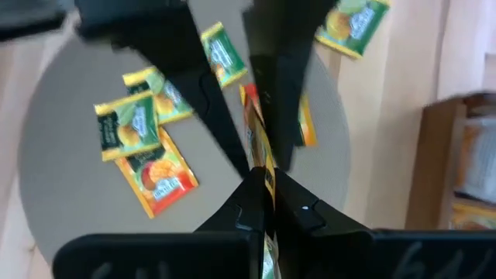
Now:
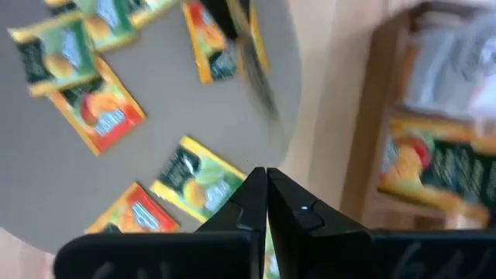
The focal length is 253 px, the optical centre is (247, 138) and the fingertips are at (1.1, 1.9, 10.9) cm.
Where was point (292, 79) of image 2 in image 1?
[340, 159]
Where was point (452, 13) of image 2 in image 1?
out of view
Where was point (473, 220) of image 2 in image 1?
out of view
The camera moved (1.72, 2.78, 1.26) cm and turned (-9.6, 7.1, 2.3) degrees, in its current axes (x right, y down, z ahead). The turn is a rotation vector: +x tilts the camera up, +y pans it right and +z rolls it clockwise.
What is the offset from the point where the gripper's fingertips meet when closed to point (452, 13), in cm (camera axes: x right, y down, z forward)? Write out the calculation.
In image 1: out of view, so can't triangulate
Depth by eye ≈ 18.0 cm
Right of the camera ≈ 14.8 cm
Down from the camera ≈ -9.0 cm
From the fingertips = (right, down, depth) - fingertips = (14.8, -9.0, 18.0) - (1.1, 1.9, 10.9) = (13.7, -10.9, 7.1) cm
If I closed now, would that point be between the fingertips? no
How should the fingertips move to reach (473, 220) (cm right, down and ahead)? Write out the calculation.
In image 1: out of view, so can't triangulate
Depth by eye ≈ 18.8 cm
Right of the camera ≈ 17.1 cm
Down from the camera ≈ 6.1 cm
From the fingertips = (right, down, depth) - fingertips = (17.1, 6.1, 18.8) - (1.1, 1.9, 10.9) = (16.0, 4.2, 7.9) cm
If I closed now, would that point be between the fingertips? no
